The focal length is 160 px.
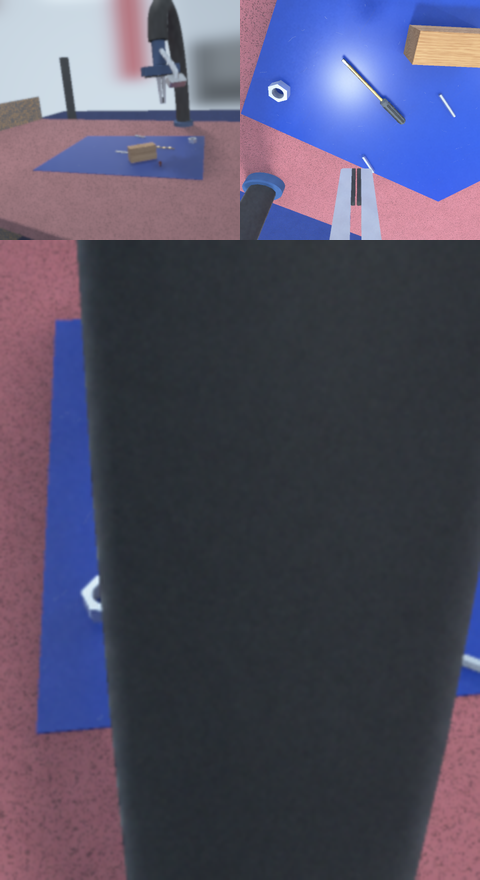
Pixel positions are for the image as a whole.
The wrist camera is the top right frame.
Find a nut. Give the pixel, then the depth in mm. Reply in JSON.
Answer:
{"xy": [276, 93], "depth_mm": 240}

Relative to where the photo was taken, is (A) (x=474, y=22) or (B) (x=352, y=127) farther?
(B) (x=352, y=127)

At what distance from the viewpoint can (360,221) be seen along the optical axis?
0.525 m

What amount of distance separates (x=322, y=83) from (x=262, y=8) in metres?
0.107

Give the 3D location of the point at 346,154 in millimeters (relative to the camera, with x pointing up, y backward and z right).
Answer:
(-69, -329, -28)

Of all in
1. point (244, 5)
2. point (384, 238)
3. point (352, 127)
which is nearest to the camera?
point (244, 5)

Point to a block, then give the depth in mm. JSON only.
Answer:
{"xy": [451, 46], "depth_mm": 167}

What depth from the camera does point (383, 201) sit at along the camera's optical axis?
44.9 cm

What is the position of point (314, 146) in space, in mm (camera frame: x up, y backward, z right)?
(-53, -318, -90)

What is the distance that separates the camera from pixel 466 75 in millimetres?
232

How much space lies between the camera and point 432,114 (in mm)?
272

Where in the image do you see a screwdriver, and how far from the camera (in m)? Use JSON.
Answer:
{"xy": [382, 100], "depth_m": 0.245}

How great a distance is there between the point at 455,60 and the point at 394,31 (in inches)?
3.06

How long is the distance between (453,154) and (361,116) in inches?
8.23

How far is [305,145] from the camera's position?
0.316 metres

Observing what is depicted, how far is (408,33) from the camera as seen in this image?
0.196 metres

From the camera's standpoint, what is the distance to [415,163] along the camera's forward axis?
0.348m

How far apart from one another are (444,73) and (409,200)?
14.09 inches

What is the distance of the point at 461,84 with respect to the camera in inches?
9.45
